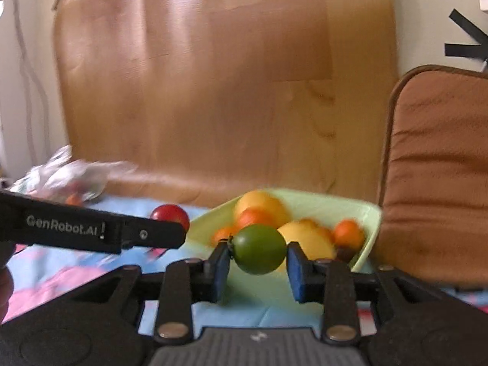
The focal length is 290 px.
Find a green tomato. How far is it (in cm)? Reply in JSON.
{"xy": [260, 249], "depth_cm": 14.1}
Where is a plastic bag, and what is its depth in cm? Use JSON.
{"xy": [64, 181], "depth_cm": 45.5}
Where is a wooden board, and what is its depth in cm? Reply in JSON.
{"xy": [230, 65], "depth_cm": 40.1}
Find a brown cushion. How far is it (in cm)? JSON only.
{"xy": [474, 192], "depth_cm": 31.4}
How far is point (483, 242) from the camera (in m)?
0.263
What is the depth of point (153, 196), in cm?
51.2
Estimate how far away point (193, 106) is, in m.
0.456
